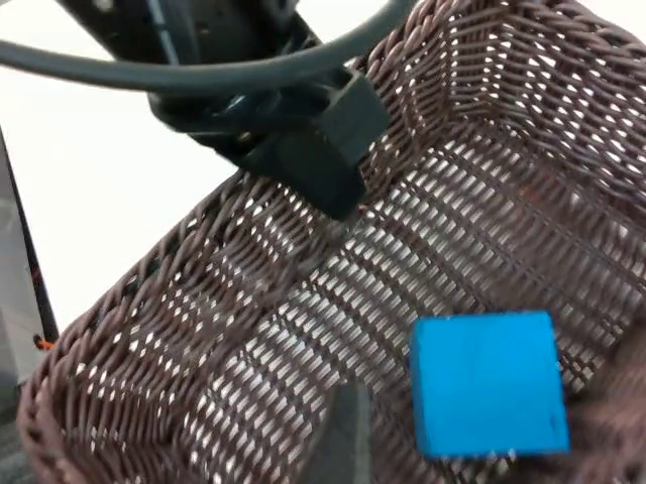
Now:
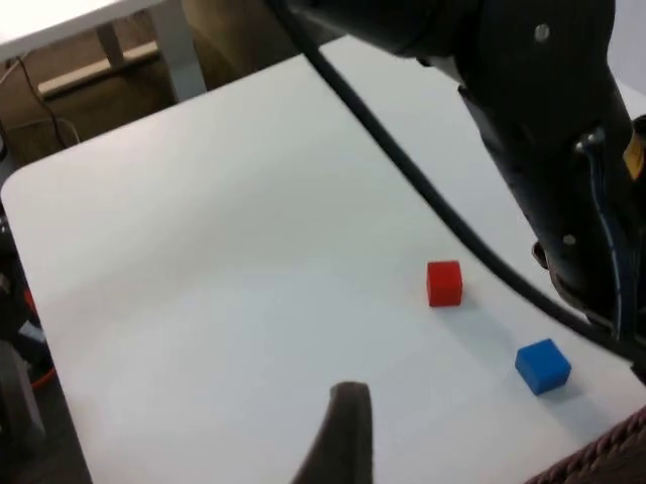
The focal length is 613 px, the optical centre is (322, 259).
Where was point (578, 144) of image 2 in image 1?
moved
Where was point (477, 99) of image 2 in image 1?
moved
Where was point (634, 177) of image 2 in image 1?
moved
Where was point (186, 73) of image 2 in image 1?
out of view
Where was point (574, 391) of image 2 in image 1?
out of view
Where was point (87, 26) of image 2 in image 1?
out of view
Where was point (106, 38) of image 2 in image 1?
out of view
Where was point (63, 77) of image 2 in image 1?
out of view
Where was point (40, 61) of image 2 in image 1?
out of view
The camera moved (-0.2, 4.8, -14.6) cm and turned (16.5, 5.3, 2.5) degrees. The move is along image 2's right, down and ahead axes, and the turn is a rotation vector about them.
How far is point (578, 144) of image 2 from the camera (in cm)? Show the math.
In image 1: it moved, so can't triangulate
Depth by eye ≈ 24.3 cm
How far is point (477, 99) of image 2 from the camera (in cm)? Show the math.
In image 1: it moved, so can't triangulate
Depth by eye ≈ 23.4 cm
